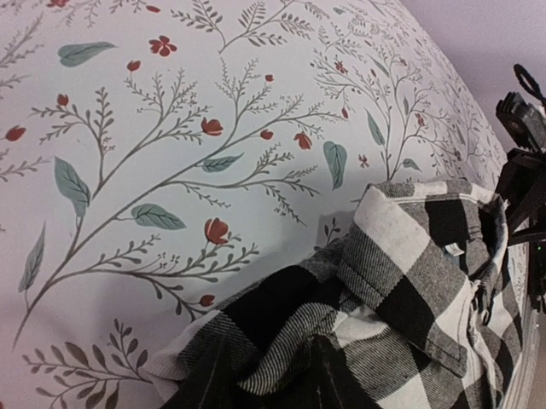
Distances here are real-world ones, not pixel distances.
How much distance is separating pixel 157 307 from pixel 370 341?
89 mm

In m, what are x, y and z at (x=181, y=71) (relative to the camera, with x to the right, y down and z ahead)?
(-0.049, -0.071, 0.143)

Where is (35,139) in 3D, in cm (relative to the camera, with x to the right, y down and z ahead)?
(-10.2, -2.7, 9.6)

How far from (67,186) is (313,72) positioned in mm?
174

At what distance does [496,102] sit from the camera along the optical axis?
0.44 metres

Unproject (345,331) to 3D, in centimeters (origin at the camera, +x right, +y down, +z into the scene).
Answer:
(3.0, 5.2, 10.5)

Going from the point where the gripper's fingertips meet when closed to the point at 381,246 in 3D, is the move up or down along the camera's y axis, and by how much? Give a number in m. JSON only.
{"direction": "up", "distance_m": 0.033}

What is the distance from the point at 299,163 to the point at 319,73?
85 millimetres

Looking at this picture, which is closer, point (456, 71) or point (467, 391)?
point (467, 391)

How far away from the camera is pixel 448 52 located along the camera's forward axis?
446 millimetres

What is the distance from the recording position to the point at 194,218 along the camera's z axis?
0.402 feet

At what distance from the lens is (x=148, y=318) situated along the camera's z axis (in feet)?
0.33

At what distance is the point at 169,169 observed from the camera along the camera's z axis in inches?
4.88

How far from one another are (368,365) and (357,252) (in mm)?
50

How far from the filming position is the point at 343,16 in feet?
0.85

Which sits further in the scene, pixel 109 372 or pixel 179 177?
pixel 179 177

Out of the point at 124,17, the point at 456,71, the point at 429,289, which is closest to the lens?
the point at 429,289

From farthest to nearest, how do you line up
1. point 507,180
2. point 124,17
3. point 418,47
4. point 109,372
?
point 418,47 → point 507,180 → point 124,17 → point 109,372

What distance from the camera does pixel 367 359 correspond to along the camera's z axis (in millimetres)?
105

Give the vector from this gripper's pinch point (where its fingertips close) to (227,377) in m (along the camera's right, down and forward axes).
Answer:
(-0.015, 0.008, -0.009)

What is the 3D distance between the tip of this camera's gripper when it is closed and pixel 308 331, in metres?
0.01

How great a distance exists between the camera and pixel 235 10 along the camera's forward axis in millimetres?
182

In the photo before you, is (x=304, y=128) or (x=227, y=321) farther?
(x=304, y=128)

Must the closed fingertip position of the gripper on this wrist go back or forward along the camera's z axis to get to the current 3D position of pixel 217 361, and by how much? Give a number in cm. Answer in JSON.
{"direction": "back", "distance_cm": 1.9}

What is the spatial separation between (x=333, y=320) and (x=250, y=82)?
136 millimetres

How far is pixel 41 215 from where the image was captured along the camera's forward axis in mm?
91

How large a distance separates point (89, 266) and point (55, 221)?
0.02 metres
